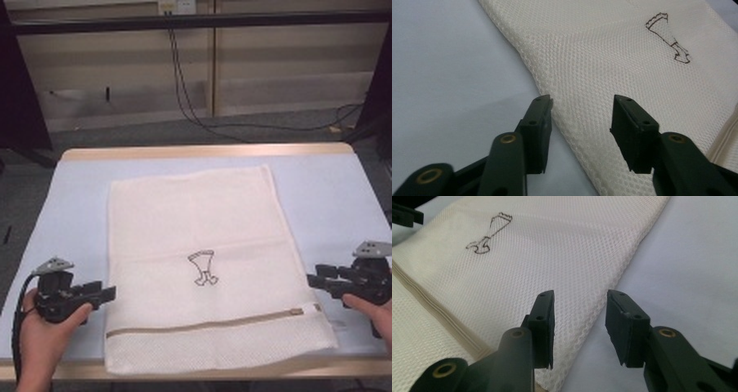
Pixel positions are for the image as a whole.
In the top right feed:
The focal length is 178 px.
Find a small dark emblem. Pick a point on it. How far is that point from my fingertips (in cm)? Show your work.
Where the fingertips would meet: at (580, 109), depth ≈ 11.4 cm
Small dark emblem: at (668, 37), depth ≈ 23.1 cm
Ahead = object depth − fingertip depth = 23.1 − 11.4 = 11.7 cm
Right of the fingertips ≈ 12.6 cm
Down from the fingertips ≈ -8.8 cm
Total distance = √(ahead² + right² + down²) = √(11.7² + 12.6² + (-8.8)²) = 19.3 cm
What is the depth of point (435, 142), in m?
0.103
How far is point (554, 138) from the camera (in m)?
0.116
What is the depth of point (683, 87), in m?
0.199
